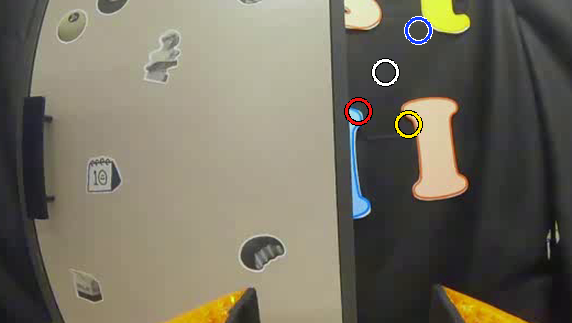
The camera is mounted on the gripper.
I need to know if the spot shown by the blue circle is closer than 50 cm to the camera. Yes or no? No.
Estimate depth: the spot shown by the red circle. 104.4 cm.
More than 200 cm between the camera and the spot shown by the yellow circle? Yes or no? No.
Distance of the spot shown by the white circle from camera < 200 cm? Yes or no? Yes.
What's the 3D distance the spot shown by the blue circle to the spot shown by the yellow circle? 37.2 cm.
